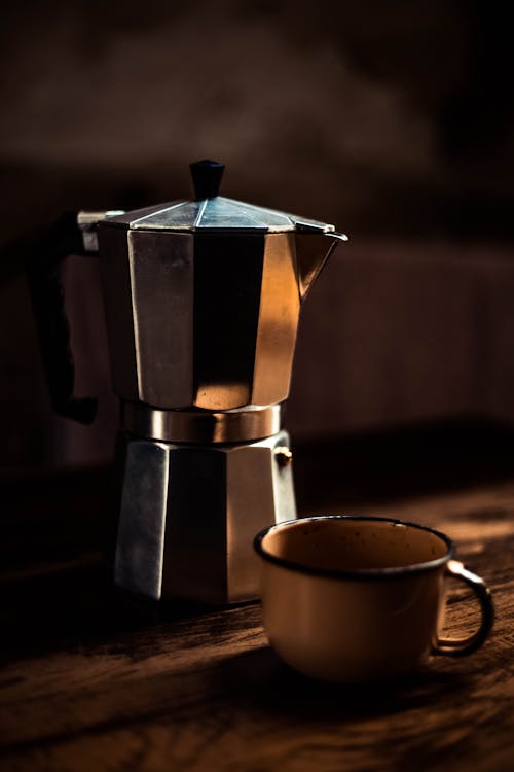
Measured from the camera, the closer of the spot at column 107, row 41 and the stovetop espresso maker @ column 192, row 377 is the stovetop espresso maker @ column 192, row 377.
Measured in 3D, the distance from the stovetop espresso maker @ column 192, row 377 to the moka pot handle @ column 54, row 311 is 9.8 centimeters.
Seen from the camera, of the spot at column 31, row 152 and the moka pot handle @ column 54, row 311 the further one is the spot at column 31, row 152.
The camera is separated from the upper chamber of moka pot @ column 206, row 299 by 63.2 centimeters.
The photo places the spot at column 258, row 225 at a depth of 62.8 centimeters.
